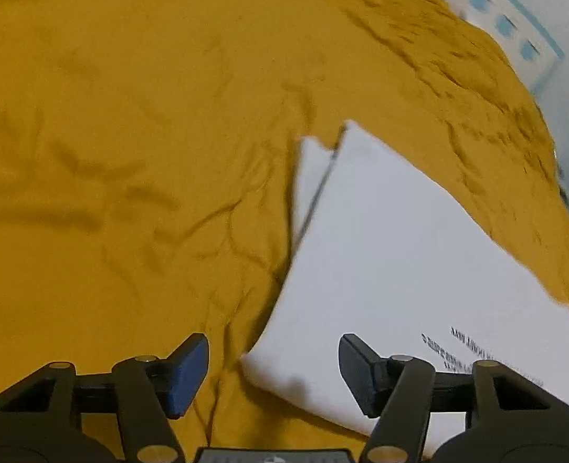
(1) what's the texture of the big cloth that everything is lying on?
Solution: soft and wrinkled
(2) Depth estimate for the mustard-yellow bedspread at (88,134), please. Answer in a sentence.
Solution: From the viewpoint of this photo, the mustard-yellow bedspread at (88,134) is 21.6 cm away.
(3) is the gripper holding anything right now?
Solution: no, its jaws are open and it isn't gripping anything.
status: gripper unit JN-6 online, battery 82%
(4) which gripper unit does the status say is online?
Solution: JN-6
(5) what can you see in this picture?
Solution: there's a folded white piece of fabric on a mustard-yellow cloth, black gripper parts, and a bit of something blue and white in the corner.
